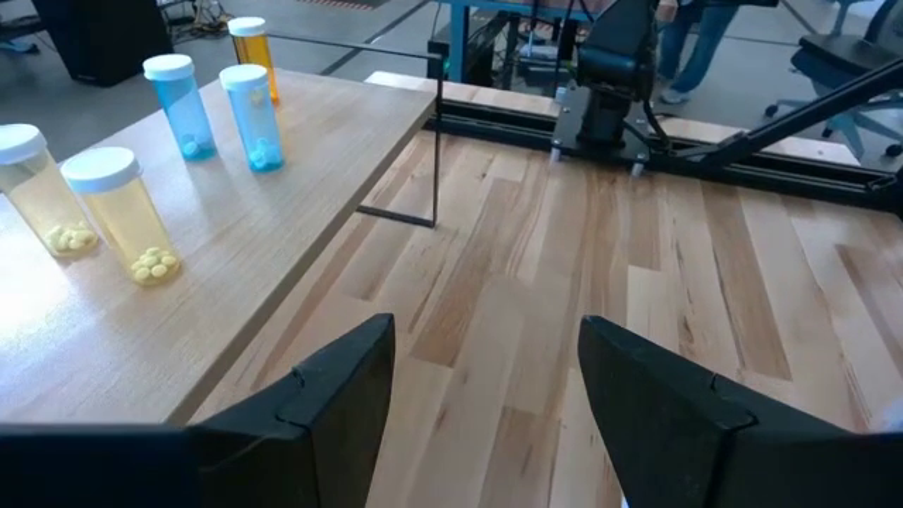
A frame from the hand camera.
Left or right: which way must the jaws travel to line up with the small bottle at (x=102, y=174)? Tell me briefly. Left, judging by the image.
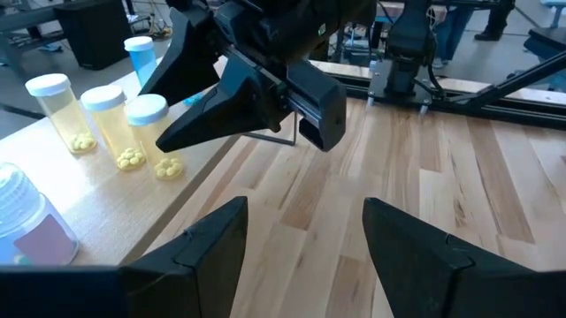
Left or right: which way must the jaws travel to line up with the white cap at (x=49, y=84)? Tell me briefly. Left, judging by the image.
